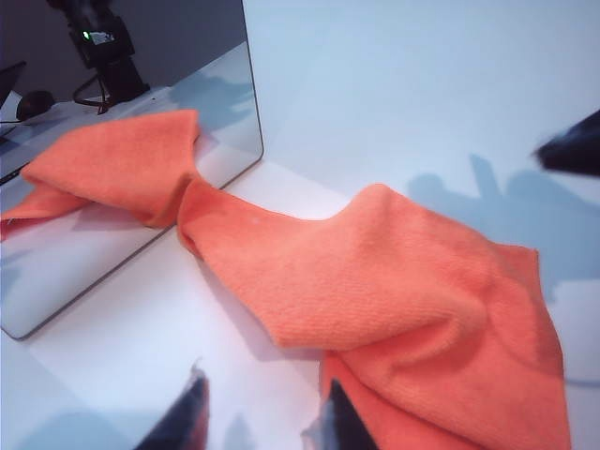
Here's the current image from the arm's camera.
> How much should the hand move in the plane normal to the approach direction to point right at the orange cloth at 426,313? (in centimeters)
You'd move 7.0 centimeters to the right and 7.0 centimeters down.
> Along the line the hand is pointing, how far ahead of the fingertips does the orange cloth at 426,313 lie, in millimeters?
Looks like 110 millimeters.
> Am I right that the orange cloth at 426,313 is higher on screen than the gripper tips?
Yes.
